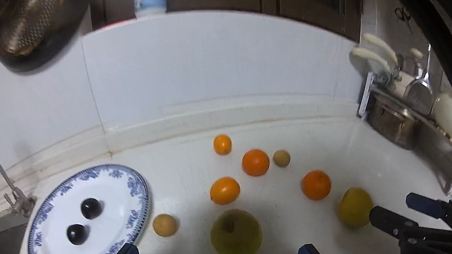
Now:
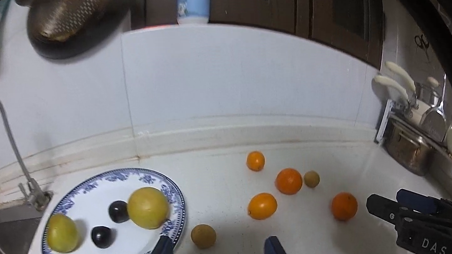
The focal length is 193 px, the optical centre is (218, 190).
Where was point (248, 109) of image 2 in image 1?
[214, 93]
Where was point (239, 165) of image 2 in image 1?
[207, 150]
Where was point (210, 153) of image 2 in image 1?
[179, 141]
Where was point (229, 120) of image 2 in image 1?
[196, 106]
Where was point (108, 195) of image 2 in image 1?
[82, 194]
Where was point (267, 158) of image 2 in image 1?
[234, 141]
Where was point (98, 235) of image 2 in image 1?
[73, 233]
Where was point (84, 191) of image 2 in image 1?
[61, 193]
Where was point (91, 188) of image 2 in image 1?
[67, 189]
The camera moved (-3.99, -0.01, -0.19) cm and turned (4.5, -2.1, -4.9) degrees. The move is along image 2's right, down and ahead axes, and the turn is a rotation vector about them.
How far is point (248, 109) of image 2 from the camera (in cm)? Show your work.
Same point in image 1: (214, 93)
Lens distortion: too large to triangulate
Depth ≈ 36.5 cm
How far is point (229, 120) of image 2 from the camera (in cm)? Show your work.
Same point in image 1: (196, 106)
Lens distortion: too large to triangulate
Depth ≈ 37.0 cm
